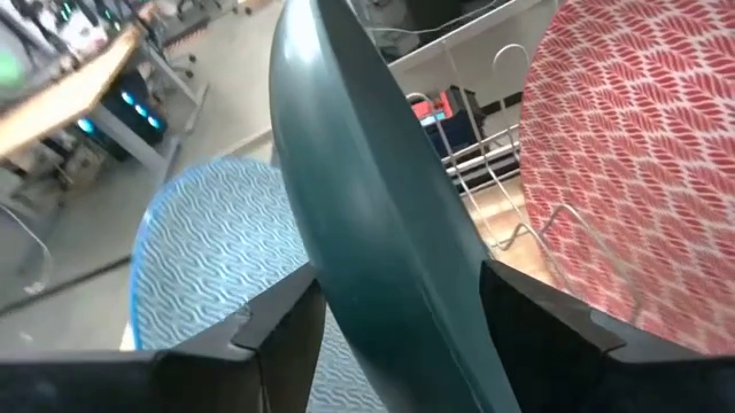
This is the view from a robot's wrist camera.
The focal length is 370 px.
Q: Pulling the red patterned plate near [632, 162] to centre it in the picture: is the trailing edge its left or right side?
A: Right.
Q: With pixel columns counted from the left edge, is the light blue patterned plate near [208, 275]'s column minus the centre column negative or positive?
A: Negative.
